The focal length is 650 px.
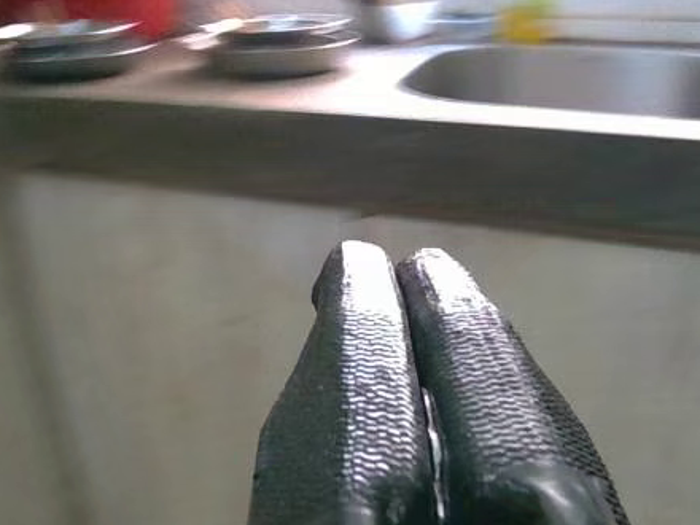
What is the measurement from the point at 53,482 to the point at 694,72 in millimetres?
1018

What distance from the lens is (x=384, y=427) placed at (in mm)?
62

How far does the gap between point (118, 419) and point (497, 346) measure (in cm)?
84.5

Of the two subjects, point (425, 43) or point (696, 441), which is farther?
point (425, 43)

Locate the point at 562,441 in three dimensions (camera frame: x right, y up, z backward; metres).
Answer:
(0.020, -0.017, -0.062)

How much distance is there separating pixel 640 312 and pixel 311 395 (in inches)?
20.61

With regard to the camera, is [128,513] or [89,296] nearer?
[89,296]

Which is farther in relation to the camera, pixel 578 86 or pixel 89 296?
pixel 578 86

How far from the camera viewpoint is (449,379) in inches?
2.70

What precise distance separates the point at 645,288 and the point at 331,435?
517 millimetres

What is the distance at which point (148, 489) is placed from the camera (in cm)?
86.9

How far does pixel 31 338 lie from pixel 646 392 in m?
0.700

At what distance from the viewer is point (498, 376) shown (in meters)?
0.068

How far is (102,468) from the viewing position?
882mm

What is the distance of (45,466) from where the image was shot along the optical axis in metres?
0.877

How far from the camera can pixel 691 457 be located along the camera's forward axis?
57.8cm

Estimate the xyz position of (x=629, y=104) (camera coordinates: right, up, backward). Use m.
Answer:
(0.387, 0.220, -0.893)

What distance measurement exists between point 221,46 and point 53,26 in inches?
9.65

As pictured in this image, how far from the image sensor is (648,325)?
53.5cm

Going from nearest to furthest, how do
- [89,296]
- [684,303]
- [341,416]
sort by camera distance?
[341,416] < [684,303] < [89,296]

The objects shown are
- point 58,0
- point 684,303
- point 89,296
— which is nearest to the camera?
point 684,303

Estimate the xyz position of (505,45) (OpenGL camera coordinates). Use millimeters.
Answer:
(219, 308, -902)

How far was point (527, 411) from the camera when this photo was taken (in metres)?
0.064
